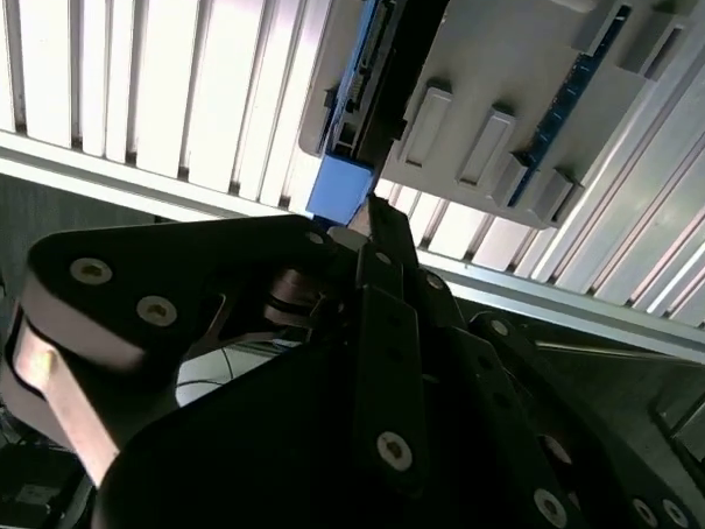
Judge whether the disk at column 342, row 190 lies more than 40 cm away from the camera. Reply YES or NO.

NO

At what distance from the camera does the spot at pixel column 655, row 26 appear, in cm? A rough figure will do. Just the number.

27

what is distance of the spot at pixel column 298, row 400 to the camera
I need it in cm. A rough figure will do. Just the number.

7

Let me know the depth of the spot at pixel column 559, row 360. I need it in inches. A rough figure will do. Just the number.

53

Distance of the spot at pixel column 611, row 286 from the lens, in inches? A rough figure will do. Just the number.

16

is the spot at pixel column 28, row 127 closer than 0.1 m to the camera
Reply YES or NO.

NO

